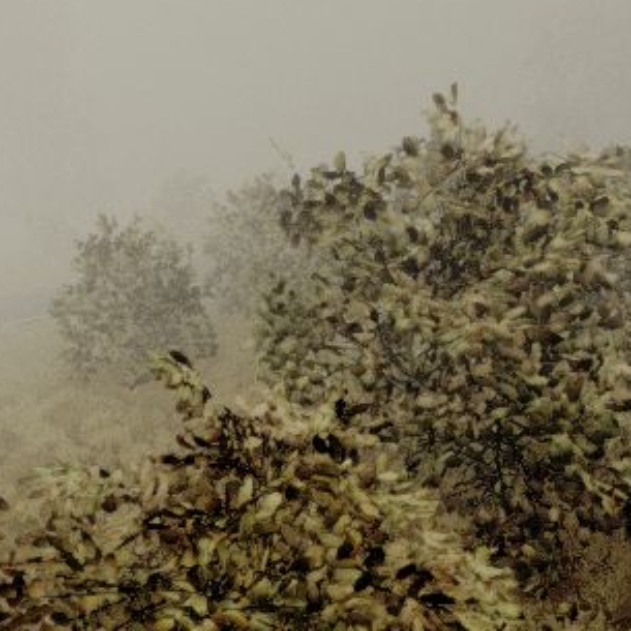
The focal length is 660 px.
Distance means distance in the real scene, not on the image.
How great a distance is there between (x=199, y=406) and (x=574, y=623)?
11.0 ft

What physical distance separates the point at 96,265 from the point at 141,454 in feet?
13.8

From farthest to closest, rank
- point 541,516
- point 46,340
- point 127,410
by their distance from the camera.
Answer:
1. point 46,340
2. point 127,410
3. point 541,516

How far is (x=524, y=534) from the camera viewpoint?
18.5ft

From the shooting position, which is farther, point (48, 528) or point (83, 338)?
point (83, 338)

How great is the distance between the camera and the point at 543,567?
463 centimetres

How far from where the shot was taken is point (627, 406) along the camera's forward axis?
4550mm

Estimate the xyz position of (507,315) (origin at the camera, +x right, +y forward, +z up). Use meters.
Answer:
(1.26, 4.76, -0.04)

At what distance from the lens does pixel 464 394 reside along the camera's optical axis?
16.7 feet

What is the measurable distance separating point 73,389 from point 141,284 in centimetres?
230

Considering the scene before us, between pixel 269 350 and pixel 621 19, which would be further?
pixel 621 19

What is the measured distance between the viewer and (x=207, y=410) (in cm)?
306

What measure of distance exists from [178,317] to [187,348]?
0.60m

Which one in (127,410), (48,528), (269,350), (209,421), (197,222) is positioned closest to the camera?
(48,528)

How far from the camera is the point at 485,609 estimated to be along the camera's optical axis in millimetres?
2702

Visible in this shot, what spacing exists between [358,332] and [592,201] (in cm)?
214

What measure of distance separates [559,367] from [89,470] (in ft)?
25.4

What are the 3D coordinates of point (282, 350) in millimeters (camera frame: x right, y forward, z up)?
(-329, 5977, -353)

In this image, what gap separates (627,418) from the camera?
8307mm

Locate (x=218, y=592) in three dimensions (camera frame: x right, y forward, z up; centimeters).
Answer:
(-40, 257, -115)

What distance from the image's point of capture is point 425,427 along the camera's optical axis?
502 cm

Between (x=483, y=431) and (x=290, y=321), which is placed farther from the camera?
(x=290, y=321)
